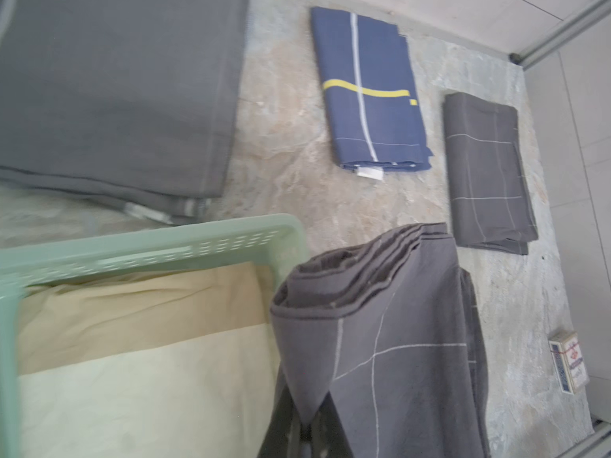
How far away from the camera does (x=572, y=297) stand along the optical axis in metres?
0.518

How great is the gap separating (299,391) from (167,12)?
0.362 m

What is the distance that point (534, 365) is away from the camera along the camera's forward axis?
439 mm

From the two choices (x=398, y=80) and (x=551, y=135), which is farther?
(x=551, y=135)

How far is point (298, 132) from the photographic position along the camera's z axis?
338 millimetres

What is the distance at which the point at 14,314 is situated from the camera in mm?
214

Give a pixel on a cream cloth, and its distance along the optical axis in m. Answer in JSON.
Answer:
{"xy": [145, 383], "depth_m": 0.236}

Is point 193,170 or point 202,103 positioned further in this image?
point 202,103

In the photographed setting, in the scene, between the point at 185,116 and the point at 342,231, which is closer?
the point at 185,116

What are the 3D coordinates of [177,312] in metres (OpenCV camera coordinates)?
(-0.122, 0.075, 0.254)

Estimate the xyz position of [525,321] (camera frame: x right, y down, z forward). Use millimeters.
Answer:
(383, 151, 447)

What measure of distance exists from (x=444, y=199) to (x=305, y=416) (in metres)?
0.419

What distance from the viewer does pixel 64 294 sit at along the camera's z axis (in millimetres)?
226

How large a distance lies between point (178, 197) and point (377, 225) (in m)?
0.244

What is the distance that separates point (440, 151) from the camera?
0.432 m

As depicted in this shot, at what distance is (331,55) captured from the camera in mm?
358

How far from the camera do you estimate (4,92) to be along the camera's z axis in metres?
0.219

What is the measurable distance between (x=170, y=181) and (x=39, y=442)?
21.7 centimetres
